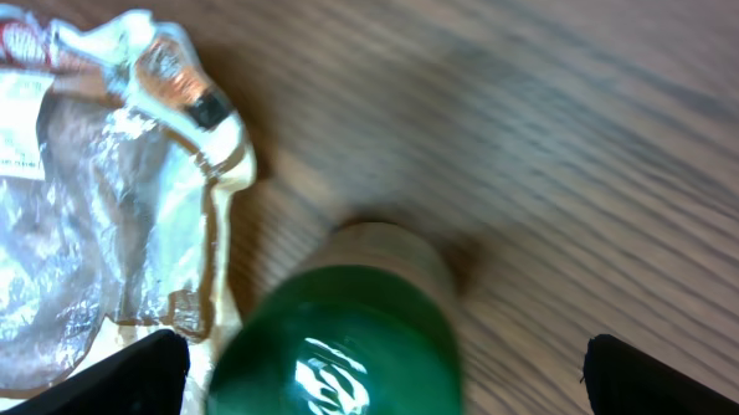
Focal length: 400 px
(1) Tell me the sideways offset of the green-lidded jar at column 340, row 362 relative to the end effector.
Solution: Left: 0.011 metres
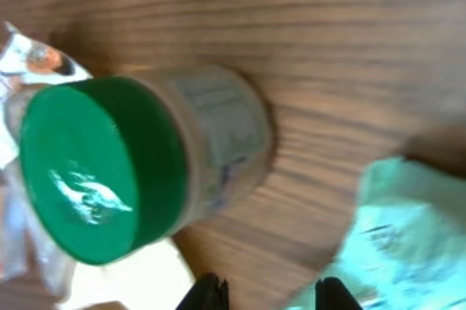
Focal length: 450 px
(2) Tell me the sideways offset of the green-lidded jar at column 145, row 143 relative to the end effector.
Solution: Left: 0.045 metres
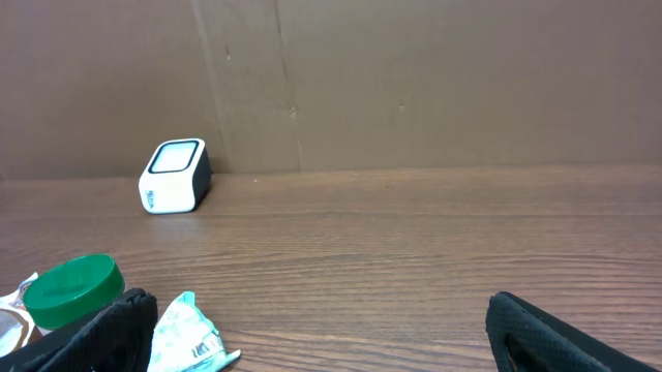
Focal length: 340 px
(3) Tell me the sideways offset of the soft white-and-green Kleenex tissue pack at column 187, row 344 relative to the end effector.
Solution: Left: 0.117 metres
